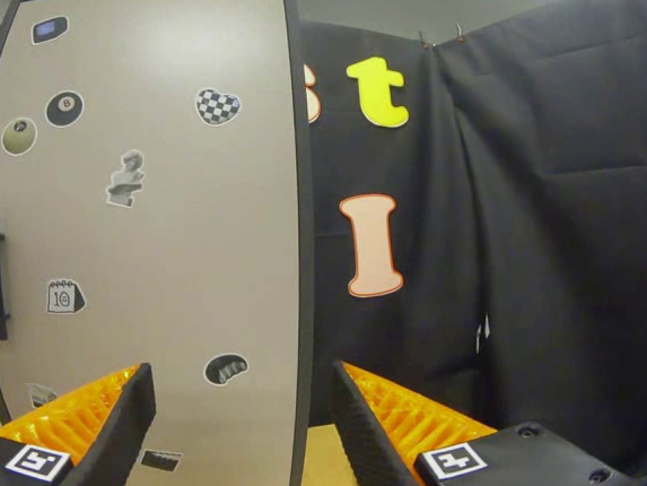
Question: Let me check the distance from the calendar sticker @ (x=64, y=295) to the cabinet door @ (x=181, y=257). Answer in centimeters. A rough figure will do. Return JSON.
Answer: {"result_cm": 13}

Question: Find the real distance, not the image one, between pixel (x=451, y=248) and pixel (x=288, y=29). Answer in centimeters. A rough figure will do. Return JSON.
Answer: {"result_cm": 78}

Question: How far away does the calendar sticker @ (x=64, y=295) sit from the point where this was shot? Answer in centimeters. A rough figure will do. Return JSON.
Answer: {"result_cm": 29}

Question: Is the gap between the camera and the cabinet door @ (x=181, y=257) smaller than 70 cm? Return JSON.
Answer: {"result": true}

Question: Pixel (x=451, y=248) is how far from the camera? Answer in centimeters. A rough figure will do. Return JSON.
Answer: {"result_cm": 96}

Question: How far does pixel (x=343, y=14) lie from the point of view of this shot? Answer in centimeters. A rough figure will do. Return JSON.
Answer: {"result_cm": 134}

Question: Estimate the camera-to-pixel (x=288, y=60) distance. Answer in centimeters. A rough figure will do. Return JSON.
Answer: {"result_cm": 36}

